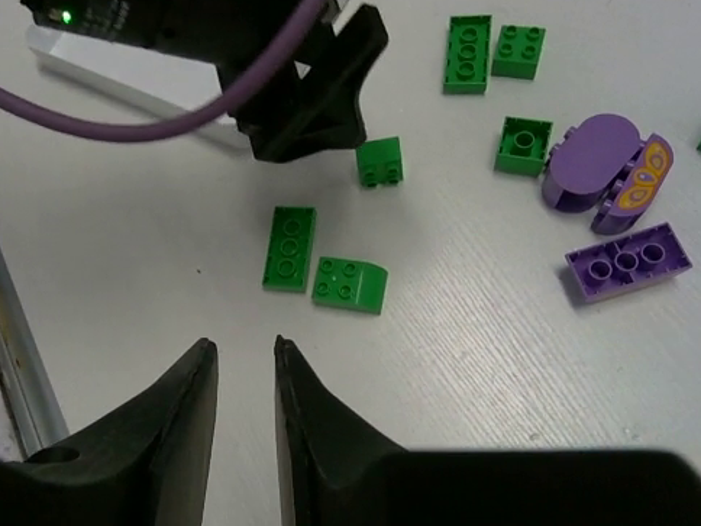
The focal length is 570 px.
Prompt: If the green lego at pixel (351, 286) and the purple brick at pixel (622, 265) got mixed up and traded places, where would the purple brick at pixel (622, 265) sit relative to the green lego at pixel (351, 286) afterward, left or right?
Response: left

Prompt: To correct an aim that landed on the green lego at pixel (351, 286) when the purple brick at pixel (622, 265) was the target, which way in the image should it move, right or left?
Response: right

